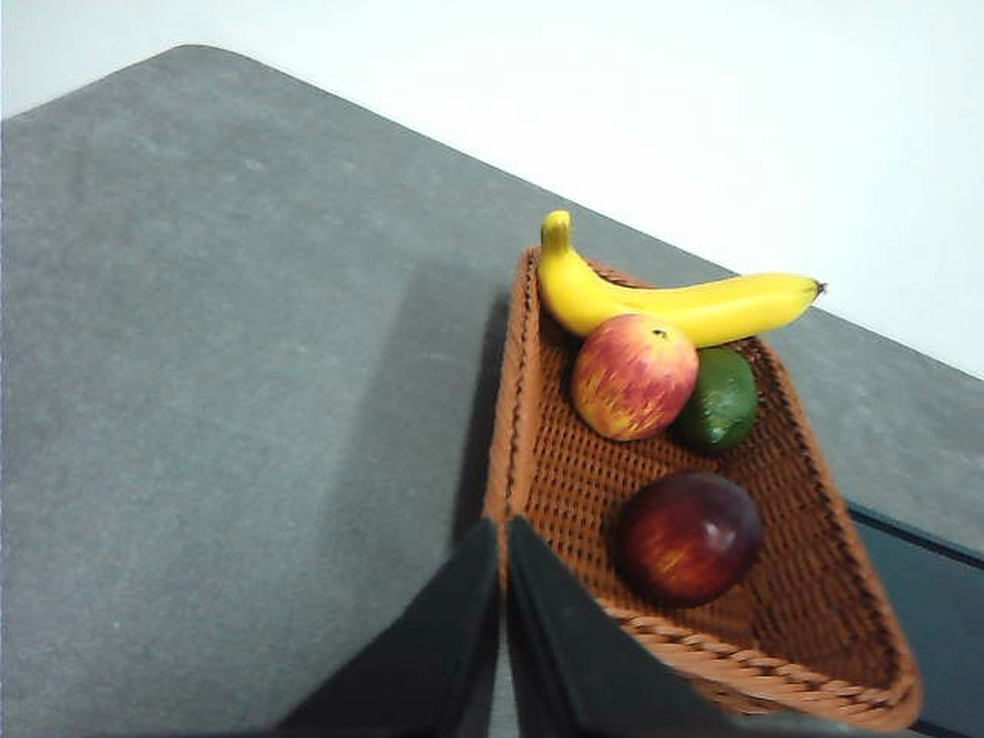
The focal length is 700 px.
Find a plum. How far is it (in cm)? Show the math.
Pixel: (691, 535)
Opposite edges: (626, 583), (747, 492)
Size in the image = √((747 − 626)² + (583 − 492)²) = 151 px
Actual size ≈ 7.1 cm
Distance = focal length × actual size / size in the image = 700 × 7.1 / 151 = 32.9 cm
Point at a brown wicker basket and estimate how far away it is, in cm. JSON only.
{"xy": [798, 648], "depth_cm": 33.1}
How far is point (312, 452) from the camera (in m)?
0.334
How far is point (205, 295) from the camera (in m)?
0.389
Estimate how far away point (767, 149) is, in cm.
71.3
